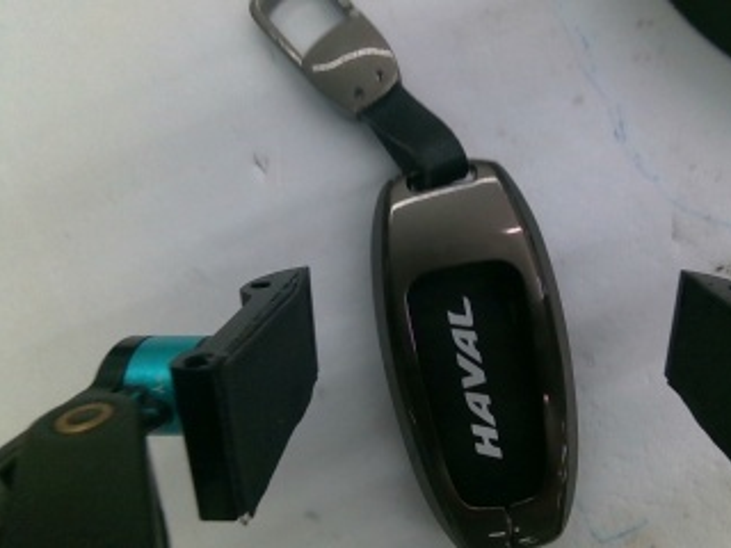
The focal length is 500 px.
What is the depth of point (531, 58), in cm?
12.4
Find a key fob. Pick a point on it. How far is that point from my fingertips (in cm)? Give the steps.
Where the fingertips would meet: at (488, 302), depth ≈ 11.2 cm
Key fob: at (469, 302), depth ≈ 10.9 cm
Forward = object depth − fingertip depth = 10.9 − 11.2 = -0.3 cm
Right of the fingertips ≈ -0.4 cm
Down from the fingertips ≈ 0.0 cm
Total distance = √(forward² + right² + down²) = √((-0.3)² + (-0.4)² + 0.0²) = 0.5 cm
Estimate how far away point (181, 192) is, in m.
0.121
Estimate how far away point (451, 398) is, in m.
0.108
